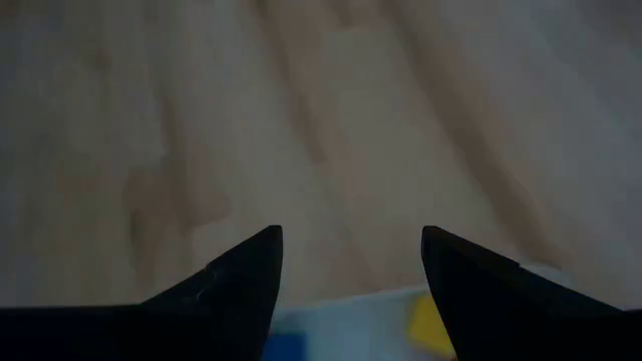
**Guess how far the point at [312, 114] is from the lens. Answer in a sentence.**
It's 0.308 metres away.

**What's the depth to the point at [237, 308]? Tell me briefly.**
Somewhere near 0.065 metres.

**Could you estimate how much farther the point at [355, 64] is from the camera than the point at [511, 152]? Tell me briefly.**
Just about 0.046 metres.

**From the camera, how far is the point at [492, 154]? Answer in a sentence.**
It's 0.279 metres away.

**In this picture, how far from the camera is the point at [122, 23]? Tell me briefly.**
0.373 metres from the camera.

